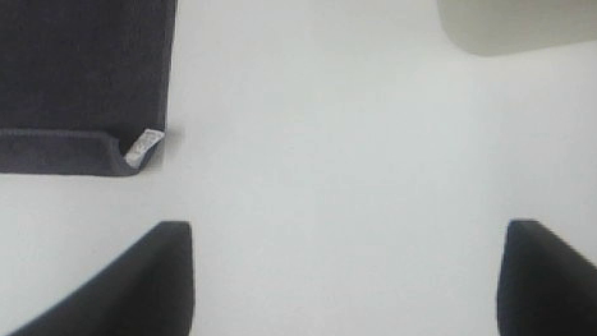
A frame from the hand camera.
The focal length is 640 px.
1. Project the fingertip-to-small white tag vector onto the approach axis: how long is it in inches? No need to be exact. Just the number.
12
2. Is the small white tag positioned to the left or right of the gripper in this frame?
left
